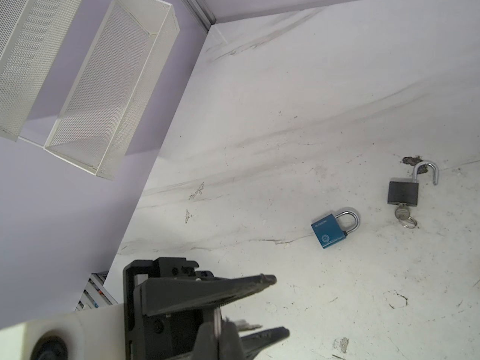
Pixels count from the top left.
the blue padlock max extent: 0.064 m.
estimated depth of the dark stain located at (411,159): 0.348 m.
